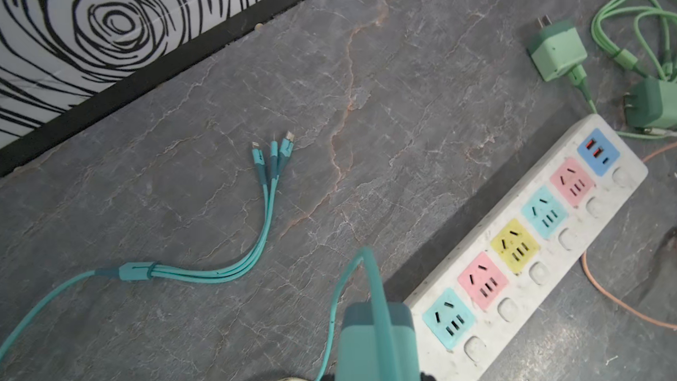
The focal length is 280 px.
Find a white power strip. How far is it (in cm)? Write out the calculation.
Position in the image: (479, 297)
Edge pixels: (479, 223), (555, 286)
Apparent size = sqrt((555 - 479)^2 + (286 - 223)^2) = 99 px
Real size: about 8.3 cm
Distance from the camera = focal length * real size / apparent size = 280 * 8.3 / 99 = 23.5 cm
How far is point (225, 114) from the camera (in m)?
0.266
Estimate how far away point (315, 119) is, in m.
0.276
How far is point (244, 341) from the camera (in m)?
0.239
